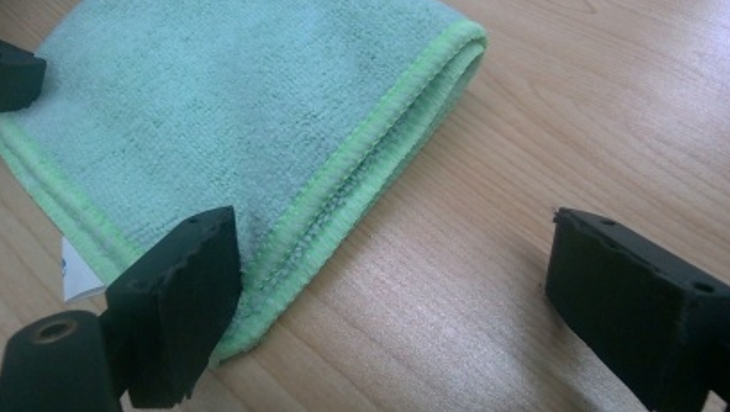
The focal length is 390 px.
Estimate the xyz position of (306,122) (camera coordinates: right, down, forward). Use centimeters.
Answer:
(-1.4, -2.0, 9.1)

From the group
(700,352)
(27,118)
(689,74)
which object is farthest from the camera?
(689,74)

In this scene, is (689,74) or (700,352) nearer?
(700,352)

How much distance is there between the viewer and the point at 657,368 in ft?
0.207

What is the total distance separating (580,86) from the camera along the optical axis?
134mm

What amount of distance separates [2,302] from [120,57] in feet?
0.244

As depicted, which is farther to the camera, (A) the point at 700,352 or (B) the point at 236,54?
(B) the point at 236,54

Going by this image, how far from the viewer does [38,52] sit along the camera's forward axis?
0.391 feet

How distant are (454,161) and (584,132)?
44 millimetres

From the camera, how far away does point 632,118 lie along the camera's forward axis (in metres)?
0.127

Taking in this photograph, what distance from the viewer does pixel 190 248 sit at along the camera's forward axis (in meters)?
0.068

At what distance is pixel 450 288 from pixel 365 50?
0.064m

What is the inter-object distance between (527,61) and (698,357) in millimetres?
110

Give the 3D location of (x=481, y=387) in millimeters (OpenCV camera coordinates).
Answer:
(27, 42, 90)

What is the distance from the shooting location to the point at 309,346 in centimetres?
9.5

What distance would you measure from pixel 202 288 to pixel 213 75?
60 millimetres

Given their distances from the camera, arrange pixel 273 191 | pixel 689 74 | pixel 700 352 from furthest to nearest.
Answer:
pixel 689 74, pixel 273 191, pixel 700 352

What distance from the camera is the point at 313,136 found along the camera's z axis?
0.090m

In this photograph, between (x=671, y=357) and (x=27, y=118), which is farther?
(x=27, y=118)

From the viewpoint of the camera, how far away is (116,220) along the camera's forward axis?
9.3 cm

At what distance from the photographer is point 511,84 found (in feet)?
0.445

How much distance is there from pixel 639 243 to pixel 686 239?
0.050m

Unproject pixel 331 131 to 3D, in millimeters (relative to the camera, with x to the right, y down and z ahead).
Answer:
(-8, -17, 90)
